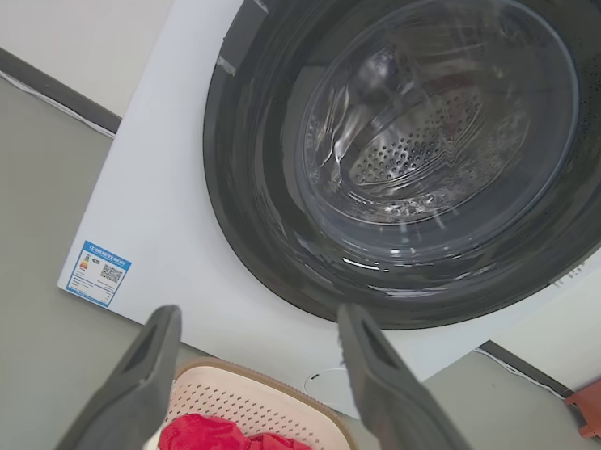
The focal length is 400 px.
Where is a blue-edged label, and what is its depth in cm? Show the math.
Location: (99, 271)
Endpoints: (75, 265), (119, 286)
Apparent span = √((119 − 75)² + (286 − 265)²) = 49 px
Actual span ≈ 6.8 cm
Distance from the camera = focal length × actual span ÷ apparent span = 400 × 6.8 ÷ 49 = 55.5 cm
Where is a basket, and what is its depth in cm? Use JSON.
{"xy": [222, 389], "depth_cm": 56.4}
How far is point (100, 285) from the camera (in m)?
0.59
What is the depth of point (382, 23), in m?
0.37
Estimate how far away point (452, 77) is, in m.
0.42
